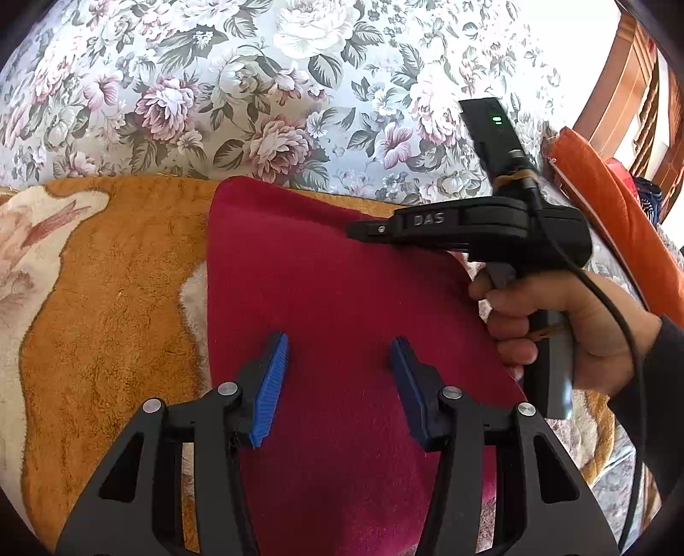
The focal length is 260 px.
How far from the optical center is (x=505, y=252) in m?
0.12

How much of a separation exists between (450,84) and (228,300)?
425 millimetres

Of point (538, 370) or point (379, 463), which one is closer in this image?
point (379, 463)

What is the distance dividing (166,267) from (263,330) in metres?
0.10

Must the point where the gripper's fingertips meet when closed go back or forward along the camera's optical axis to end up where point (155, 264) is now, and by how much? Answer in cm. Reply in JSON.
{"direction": "forward", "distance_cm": 3.3}

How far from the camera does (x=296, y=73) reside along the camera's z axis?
23.8 centimetres

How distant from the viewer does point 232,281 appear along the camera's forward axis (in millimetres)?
148

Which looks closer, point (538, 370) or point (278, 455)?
point (278, 455)

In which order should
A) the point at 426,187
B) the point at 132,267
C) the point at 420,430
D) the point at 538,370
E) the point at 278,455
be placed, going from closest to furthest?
the point at 420,430
the point at 278,455
the point at 538,370
the point at 132,267
the point at 426,187

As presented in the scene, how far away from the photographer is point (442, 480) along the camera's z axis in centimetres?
4.7

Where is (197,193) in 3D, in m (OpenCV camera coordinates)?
(-0.154, -0.094, 0.246)

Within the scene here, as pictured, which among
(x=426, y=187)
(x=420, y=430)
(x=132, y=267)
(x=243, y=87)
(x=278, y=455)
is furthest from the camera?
(x=426, y=187)

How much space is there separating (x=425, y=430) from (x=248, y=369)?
0.07 meters

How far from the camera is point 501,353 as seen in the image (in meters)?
0.14

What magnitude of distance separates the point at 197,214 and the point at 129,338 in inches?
5.59

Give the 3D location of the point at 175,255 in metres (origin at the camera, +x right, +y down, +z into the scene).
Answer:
(-0.128, -0.020, 0.178)

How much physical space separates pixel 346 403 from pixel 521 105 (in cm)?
58.1

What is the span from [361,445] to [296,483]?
0.110 feet

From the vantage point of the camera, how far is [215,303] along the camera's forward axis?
138 mm

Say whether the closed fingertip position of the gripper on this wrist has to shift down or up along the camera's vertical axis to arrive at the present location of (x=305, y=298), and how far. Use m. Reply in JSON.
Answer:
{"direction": "up", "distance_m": 0.025}

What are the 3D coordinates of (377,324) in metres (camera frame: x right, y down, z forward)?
(0.021, 0.024, 0.142)

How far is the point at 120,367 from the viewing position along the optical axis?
10.6cm

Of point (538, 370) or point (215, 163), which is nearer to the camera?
point (538, 370)

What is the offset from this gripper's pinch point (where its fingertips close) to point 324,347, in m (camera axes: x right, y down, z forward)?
(-0.007, -0.001, 0.000)

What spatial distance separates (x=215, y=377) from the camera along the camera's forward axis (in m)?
0.11

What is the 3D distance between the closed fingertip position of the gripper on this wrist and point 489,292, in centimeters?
9.5

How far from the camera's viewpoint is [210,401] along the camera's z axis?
0.07 m
